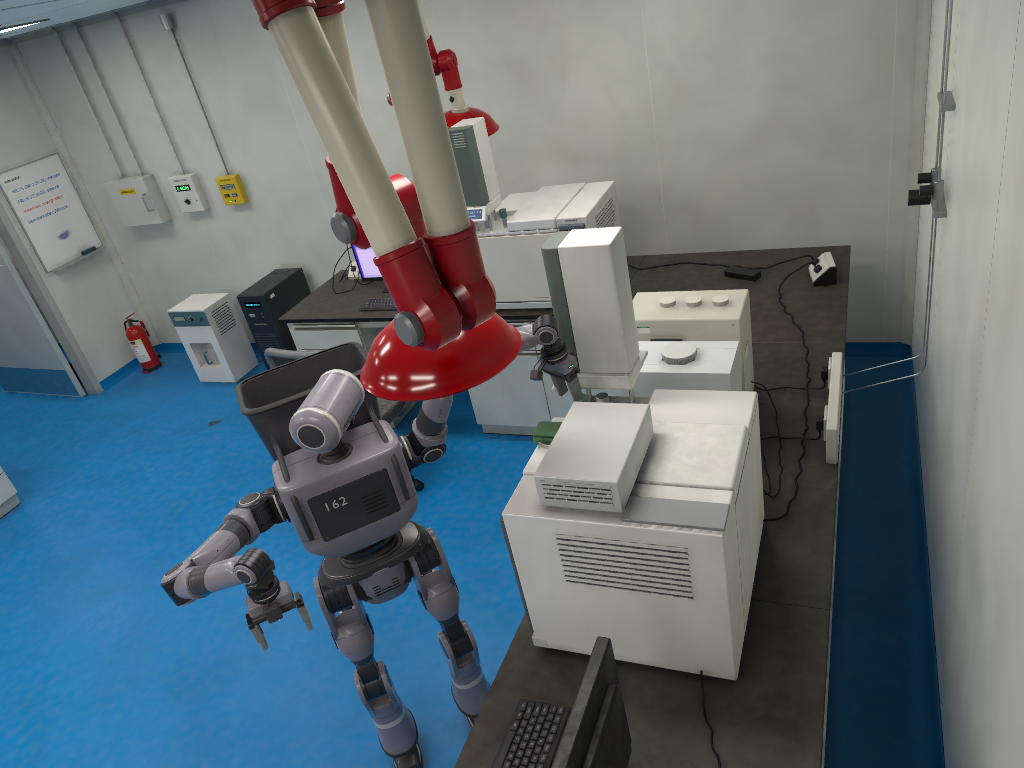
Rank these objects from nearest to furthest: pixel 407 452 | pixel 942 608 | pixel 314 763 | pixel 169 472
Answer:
pixel 407 452 < pixel 942 608 < pixel 314 763 < pixel 169 472

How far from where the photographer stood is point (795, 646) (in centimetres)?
186.6

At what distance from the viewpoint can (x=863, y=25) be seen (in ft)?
11.610

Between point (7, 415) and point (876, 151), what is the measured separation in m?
6.450

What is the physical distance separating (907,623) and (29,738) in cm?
351.0

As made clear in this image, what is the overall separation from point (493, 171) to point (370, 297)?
46.76 inches

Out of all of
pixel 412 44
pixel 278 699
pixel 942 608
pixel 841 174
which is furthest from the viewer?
pixel 841 174

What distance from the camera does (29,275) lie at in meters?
5.634

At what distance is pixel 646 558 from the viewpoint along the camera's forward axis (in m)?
1.688

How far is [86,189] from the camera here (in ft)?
19.525

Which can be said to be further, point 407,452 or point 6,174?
point 6,174

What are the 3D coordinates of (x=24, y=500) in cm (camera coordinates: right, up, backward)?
(-311.5, -74.4, -489.9)

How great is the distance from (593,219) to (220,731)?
268.4cm

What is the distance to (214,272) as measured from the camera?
5929 mm

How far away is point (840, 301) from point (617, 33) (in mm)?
1810

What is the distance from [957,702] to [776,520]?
0.639 meters

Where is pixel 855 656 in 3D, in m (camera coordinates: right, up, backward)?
(1.218, -0.966, -2.718)

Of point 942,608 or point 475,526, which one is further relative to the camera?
point 475,526

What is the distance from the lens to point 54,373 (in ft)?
20.003

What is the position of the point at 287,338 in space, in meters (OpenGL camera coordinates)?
(-1.578, 0.320, -5.390)

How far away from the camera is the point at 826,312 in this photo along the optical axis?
3.240m

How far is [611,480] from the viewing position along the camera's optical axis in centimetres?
165.4
